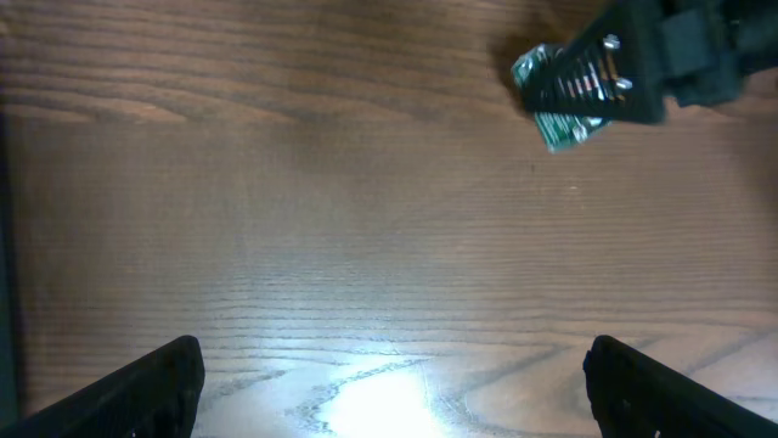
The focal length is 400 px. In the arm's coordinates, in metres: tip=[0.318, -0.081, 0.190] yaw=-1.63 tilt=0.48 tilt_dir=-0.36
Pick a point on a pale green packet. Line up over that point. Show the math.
Pale green packet: pixel (565, 129)
Spot straight below the gripper: (349, 264)
Error right in the image ≈ 0.146 m
Error up in the image ≈ 0.097 m
Image right, in the arm's axes = (cos(yaw), sin(yaw)) = (cos(-1.63), sin(-1.63)) = (-0.059, -0.998)
Image up, in the arm's axes = (-sin(yaw), cos(yaw)) = (0.998, -0.059)
Move = error right · image right + error up · image up = 0.146 · (-0.059, -0.998) + 0.097 · (0.998, -0.059) = (0.088, -0.151) m
New position = tip + move = (0.318, -0.081) + (0.088, -0.151) = (0.406, -0.232) m
Length of the move = √(0.088² + (-0.151)²) = 0.175 m
Lined up before moving (within 0.02 m)? 0.175 ≥ 0.02, so no
